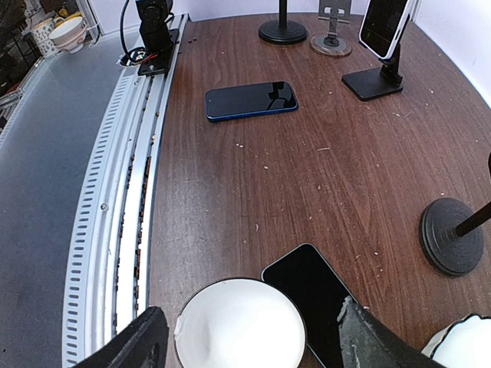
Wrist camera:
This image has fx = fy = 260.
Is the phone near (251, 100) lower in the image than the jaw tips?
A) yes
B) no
B) no
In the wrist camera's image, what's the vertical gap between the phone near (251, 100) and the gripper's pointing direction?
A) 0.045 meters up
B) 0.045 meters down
A) 0.045 meters up
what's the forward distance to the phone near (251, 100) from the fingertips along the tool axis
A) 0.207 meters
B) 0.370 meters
B) 0.370 meters
